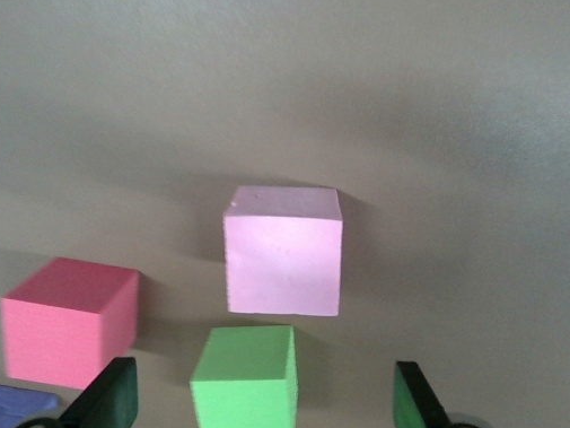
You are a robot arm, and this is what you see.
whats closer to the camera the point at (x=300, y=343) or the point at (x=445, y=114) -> The point at (x=445, y=114).
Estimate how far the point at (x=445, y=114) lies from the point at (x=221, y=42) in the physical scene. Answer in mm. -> ~143 millimetres.
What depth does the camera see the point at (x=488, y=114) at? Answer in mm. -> ~267 millimetres.
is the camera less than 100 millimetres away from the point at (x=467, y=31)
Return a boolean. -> False
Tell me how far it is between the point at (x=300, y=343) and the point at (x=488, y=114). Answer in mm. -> ~206 millimetres.
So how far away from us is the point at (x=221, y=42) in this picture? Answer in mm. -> ~262 millimetres.
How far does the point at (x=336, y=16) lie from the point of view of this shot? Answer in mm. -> ~254 millimetres.
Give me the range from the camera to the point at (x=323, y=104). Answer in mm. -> ~271 millimetres.
